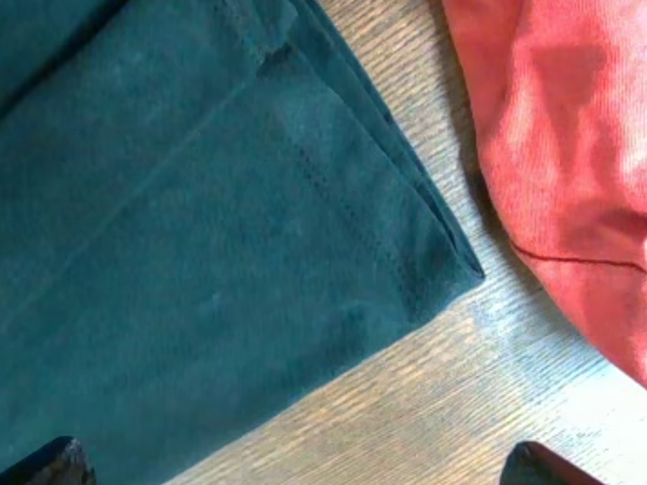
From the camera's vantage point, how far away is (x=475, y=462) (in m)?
0.234

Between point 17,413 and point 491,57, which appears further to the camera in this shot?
point 17,413

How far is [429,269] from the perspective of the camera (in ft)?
0.651

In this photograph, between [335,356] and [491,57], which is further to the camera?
[335,356]

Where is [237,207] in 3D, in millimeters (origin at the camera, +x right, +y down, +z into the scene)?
(-30, -12, 200)

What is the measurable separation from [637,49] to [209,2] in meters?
0.117

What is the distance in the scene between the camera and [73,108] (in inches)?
7.32

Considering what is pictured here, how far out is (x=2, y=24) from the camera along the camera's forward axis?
0.596ft

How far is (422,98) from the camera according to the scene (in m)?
0.195

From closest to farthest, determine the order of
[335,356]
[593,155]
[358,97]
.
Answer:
[593,155] < [358,97] < [335,356]

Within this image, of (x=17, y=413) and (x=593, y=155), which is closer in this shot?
(x=593, y=155)

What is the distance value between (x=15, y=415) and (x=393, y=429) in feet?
0.479

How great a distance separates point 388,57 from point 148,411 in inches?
6.09

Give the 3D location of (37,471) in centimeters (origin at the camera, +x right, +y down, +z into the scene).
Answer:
(-3.8, 3.1, 7.6)

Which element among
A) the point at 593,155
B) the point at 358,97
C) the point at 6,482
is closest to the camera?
the point at 6,482

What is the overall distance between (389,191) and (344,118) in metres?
0.028

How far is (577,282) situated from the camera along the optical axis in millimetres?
188

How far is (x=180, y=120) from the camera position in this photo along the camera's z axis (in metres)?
0.190

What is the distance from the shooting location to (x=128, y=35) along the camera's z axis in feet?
0.583

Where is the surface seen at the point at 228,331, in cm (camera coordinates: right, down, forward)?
(-3.5, 3.2, 21.3)

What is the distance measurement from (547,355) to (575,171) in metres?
0.079

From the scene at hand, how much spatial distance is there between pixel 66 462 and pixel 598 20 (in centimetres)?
14.7

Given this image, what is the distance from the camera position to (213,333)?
213mm
